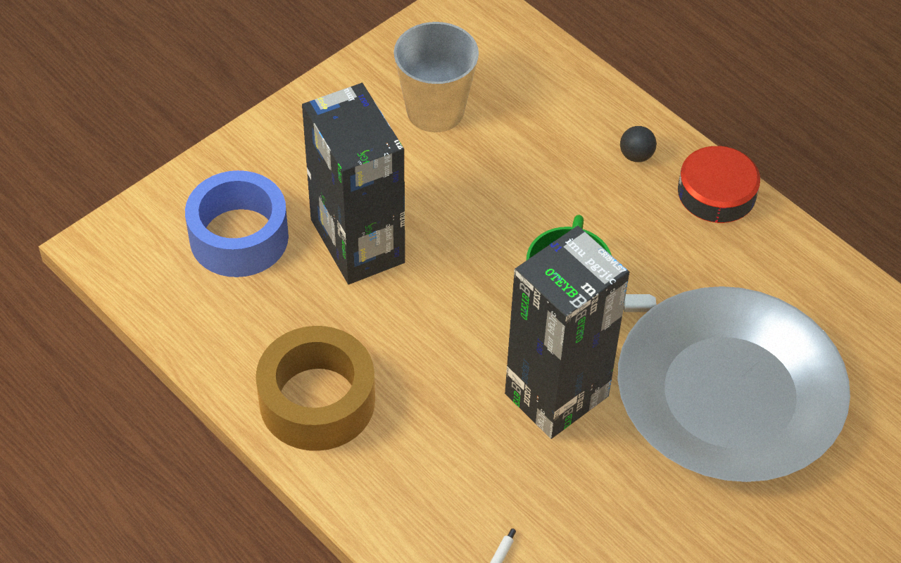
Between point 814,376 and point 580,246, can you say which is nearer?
point 580,246

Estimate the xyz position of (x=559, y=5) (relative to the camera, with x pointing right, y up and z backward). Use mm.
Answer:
(184, 464, -2941)

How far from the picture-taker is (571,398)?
1677 millimetres

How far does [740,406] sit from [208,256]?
561mm

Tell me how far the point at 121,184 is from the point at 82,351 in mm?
310

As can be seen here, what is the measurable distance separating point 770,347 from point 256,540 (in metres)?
0.86

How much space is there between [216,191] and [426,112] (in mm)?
248

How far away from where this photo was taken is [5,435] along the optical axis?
2.43m

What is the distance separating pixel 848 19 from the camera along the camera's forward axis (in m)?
2.93

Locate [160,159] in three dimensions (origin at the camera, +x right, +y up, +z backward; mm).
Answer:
(-451, 190, -2728)

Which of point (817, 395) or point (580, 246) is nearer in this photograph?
point (580, 246)

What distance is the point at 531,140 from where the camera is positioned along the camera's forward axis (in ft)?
6.35

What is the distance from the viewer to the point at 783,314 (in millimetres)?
1778

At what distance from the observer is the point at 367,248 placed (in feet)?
5.84

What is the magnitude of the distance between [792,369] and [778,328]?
0.152 ft

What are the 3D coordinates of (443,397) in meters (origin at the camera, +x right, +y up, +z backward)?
(-0.007, -0.115, -1.737)

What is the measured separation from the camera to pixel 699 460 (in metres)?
1.68

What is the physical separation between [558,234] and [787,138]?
1.11 meters

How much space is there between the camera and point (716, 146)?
189.4cm

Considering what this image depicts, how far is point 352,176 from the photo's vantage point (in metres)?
1.68
